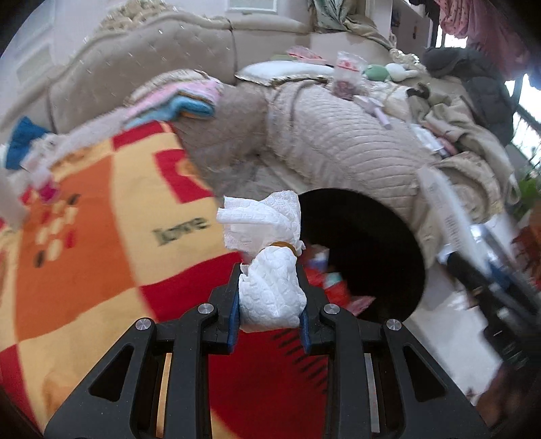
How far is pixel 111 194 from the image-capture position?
0.238 meters

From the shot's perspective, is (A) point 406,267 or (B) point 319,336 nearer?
(B) point 319,336

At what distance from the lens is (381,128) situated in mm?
627

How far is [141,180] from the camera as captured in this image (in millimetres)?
261

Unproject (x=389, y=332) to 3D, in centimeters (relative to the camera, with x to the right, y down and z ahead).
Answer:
(4.6, 4.3, 6.1)

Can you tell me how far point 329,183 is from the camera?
0.826m

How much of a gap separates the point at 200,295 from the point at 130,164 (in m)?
0.276

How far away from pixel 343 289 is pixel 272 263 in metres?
0.158

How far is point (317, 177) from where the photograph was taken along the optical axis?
890 millimetres

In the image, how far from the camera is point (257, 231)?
0.114 metres

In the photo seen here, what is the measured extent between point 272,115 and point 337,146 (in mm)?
463

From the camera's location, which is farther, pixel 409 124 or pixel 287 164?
pixel 287 164

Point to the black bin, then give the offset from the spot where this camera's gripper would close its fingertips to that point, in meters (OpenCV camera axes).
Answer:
[372,243], offset (0.161, 0.000, 0.159)

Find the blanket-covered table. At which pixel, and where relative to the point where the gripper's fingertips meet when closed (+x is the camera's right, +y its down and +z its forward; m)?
[101, 209], offset (-0.227, -0.051, 0.088)

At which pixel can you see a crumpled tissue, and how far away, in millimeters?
(267, 263), 91 millimeters

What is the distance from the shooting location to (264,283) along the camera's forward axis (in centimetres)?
8.5

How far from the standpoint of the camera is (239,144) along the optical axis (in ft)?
3.497

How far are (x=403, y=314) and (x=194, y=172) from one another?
12.81 inches

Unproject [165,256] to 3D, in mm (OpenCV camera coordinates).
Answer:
(-98, 34, 182)

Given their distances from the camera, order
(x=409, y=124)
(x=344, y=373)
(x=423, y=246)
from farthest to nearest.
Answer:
1. (x=409, y=124)
2. (x=423, y=246)
3. (x=344, y=373)
